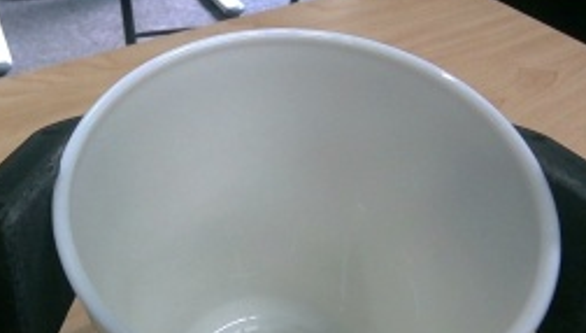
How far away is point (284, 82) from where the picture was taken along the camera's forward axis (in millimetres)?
94

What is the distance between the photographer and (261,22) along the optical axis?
418mm

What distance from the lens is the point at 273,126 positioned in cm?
9.8

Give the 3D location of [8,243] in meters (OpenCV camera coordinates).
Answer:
(-0.037, 0.010, 0.063)

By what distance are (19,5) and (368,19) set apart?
4.721 ft

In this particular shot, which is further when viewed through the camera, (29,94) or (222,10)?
(222,10)

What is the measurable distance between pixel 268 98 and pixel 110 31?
4.802 ft

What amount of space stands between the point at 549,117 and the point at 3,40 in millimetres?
1380

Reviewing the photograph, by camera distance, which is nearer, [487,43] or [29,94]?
[29,94]

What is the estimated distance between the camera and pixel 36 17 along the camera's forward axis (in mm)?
1426

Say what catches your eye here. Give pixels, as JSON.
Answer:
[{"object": "white cup", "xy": [303, 227]}]

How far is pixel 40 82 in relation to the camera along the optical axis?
0.335 meters

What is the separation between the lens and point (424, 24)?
0.435 metres

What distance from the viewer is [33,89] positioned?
0.329 meters

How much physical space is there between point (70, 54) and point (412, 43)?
115.8 cm

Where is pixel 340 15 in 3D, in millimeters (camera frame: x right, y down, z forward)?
(41, -131, 436)

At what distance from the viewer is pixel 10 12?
143.6 cm
